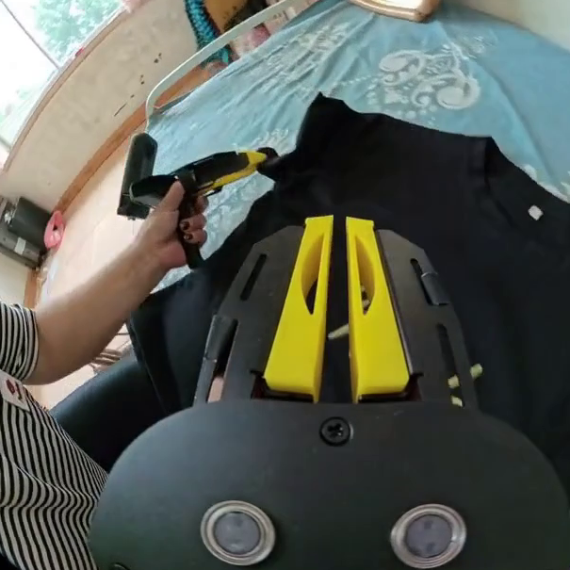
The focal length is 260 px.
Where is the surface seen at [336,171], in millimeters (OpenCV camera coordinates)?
(71, -160, 347)

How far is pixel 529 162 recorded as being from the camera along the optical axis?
0.22m

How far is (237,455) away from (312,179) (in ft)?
1.20

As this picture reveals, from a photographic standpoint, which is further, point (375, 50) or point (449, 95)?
point (375, 50)

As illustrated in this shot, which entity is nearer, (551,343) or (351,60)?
(551,343)

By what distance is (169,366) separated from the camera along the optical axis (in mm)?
391

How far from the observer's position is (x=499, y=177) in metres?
0.24

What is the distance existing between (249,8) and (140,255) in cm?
220.2

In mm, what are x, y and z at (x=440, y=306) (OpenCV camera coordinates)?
(47, 8, 73)

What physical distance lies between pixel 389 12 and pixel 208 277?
77.0 cm

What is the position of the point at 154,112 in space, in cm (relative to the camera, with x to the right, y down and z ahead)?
(-46.4, -53.5, 71.2)

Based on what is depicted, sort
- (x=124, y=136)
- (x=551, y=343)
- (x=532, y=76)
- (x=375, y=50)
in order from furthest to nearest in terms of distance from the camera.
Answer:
(x=124, y=136) > (x=375, y=50) > (x=532, y=76) > (x=551, y=343)

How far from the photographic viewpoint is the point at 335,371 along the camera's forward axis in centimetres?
28.8

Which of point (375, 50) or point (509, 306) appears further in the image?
point (375, 50)

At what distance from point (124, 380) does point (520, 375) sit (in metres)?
0.54

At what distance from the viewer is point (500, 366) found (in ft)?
0.67

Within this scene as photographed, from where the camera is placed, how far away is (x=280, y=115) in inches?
18.07

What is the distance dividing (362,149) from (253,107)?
0.33 meters

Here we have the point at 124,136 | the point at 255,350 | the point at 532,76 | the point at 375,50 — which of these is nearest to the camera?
the point at 255,350

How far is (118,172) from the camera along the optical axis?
7.732 feet

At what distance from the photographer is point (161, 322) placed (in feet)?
1.38

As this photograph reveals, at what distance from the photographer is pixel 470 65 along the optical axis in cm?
27.8

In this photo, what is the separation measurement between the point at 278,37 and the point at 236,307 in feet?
3.02
